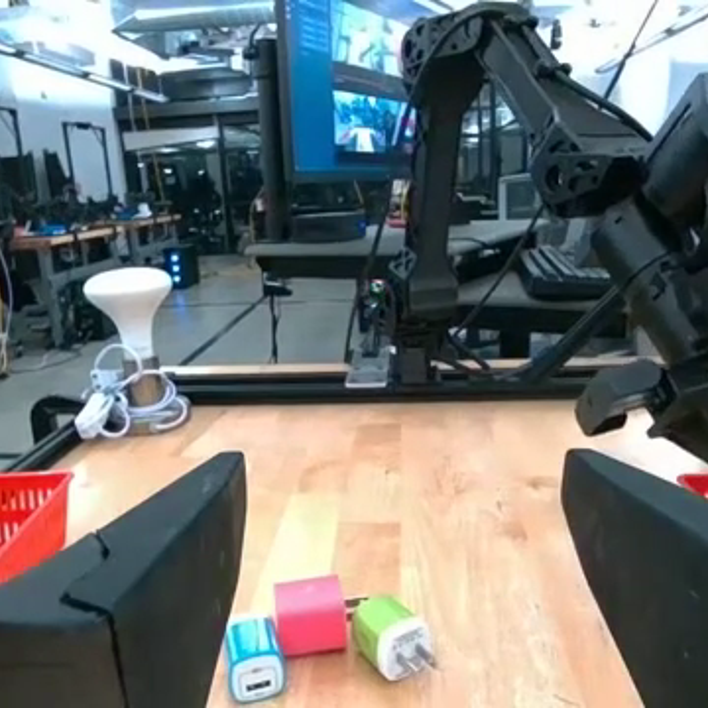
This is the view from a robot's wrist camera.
### Must the gripper travel right to line up horizontally with the blue charger seen at column 252, row 651, which stays where it is?
nope

### On which side of the pink charger seen at column 309, row 600 do the gripper's jaws appear in the photo, left or right?
right

### Is advancing the gripper 150 mm enough to take its fingertips past the pink charger seen at column 309, row 600?
nope

### Does forward motion of 200 mm put the gripper's fingertips on the near side of the point level with the blue charger seen at column 252, row 651?
nope

### Which vertical image direction should the gripper follow to keep its distance from the blue charger seen at column 252, row 651?
up

